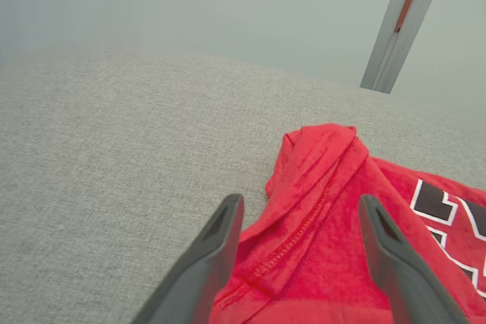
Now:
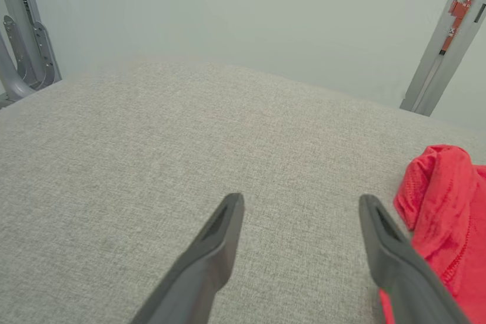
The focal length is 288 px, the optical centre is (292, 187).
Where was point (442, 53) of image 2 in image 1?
[397, 30]
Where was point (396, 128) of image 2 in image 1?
[348, 104]
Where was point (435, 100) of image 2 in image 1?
[393, 78]
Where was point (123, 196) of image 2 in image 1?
[45, 192]
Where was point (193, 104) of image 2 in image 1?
[129, 90]
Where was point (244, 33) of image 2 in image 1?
[193, 16]
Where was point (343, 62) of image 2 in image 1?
[299, 42]
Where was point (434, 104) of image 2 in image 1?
[392, 81]
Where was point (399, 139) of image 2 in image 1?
[350, 115]
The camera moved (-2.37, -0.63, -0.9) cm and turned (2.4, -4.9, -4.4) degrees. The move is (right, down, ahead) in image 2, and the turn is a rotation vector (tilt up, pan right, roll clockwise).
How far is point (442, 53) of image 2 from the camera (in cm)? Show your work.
Same point in image 1: (397, 30)
Lens distortion: small
Without the rotation = (397, 30) rotated by (-2.4, 4.9, 4.4) degrees = (435, 49)
Parallax in x = 435 - 442 = -7 px, too small to triangulate
Depth: about 63.7 cm
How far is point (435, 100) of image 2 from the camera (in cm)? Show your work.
Same point in image 1: (393, 78)
Lens distortion: small
Without the rotation = (393, 78) rotated by (-2.4, 4.9, 4.4) degrees = (428, 97)
Parallax in x = 428 - 435 = -7 px, too small to triangulate
Depth: about 69.3 cm
